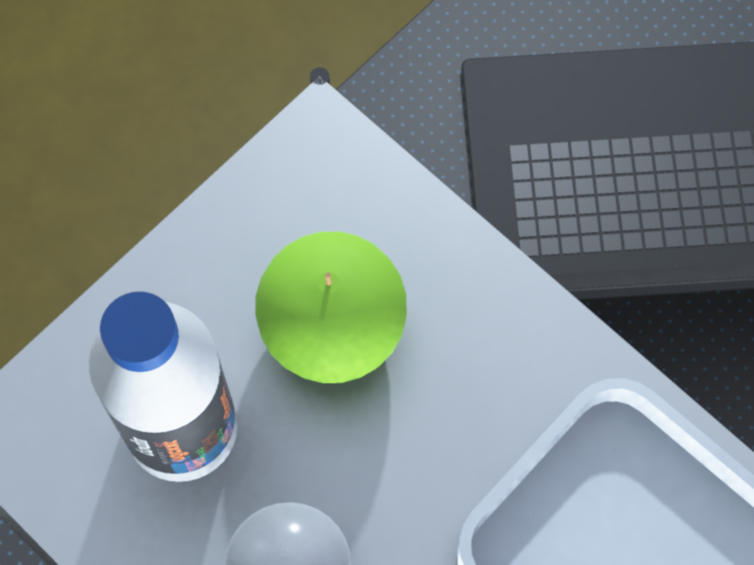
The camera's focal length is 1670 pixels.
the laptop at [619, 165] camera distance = 1.55 m
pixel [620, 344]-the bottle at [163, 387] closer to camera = the bottle at [163, 387]
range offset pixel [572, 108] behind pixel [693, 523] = 0.79 m
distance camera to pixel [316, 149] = 0.85 m
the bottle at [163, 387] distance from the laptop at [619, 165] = 0.93 m
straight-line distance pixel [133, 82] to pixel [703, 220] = 1.01 m
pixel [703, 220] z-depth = 1.53 m
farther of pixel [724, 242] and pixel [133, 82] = pixel [133, 82]
